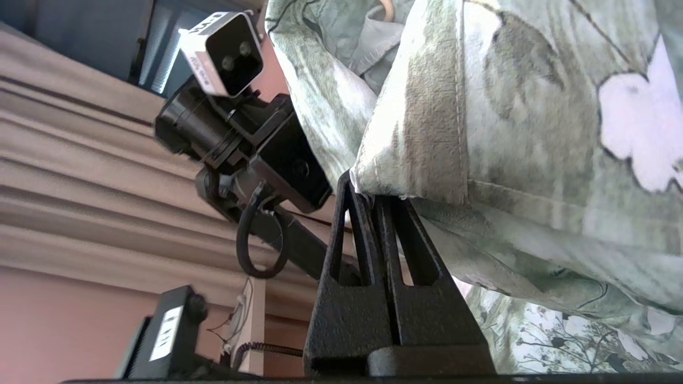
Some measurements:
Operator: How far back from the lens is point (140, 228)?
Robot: The depth of point (140, 228) is 1633 millimetres.
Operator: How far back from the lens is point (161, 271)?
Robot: The depth of point (161, 271) is 1739 millimetres.
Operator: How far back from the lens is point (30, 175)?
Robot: The depth of point (30, 175) is 1383 millimetres.
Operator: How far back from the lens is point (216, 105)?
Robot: The depth of point (216, 105) is 253 millimetres.
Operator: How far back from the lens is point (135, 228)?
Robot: The depth of point (135, 228) is 1624 millimetres.
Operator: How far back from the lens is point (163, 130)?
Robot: The depth of point (163, 130) is 266 millimetres.
